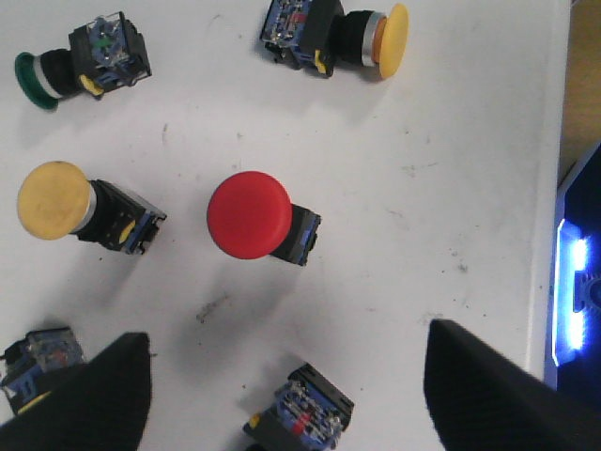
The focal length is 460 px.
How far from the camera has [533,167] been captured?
23.9 centimetres

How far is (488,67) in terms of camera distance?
25.2 cm

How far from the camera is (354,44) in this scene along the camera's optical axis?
245 millimetres

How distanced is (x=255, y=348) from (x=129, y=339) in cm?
17.1

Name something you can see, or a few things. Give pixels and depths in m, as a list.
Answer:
- red button (248, 214): 0.193 m

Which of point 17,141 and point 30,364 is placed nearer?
point 30,364

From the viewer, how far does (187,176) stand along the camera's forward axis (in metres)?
0.28

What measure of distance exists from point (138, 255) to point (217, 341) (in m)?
0.07

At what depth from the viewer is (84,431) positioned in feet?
0.24

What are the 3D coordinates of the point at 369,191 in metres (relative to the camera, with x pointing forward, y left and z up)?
(0.257, -0.038, 0.008)

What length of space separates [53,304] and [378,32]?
0.25 m

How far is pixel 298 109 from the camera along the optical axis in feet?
0.90

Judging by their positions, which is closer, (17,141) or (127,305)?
(127,305)

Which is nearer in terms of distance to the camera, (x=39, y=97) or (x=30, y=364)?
(x=30, y=364)

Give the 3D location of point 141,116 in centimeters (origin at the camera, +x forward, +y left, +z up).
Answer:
(30.0, 10.3, 5.8)

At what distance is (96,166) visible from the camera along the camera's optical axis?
301 millimetres

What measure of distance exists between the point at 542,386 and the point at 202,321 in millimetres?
216

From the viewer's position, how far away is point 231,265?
26.8 cm
